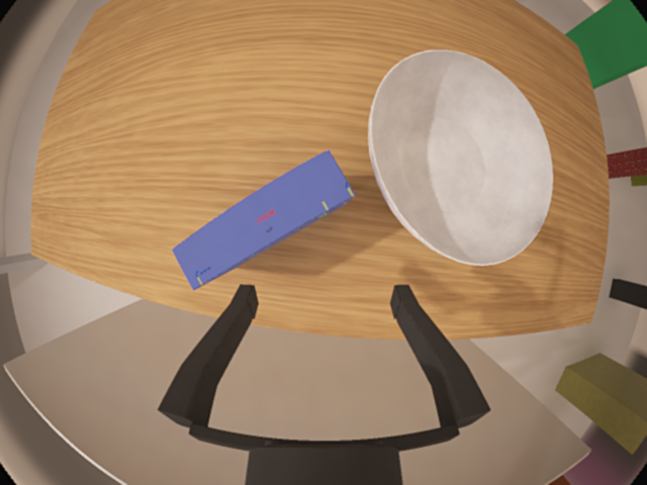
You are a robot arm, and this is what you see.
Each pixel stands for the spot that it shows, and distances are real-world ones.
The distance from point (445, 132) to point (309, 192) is 0.220 meters.
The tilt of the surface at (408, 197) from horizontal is 37°.
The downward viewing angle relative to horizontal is 85°.
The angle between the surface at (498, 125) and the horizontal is 48°.
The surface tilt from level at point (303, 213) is 0°.
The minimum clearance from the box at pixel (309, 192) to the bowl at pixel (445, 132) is 0.028 meters.
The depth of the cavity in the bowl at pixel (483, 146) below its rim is 0.082 meters.
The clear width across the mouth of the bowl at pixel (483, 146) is 0.232 meters.
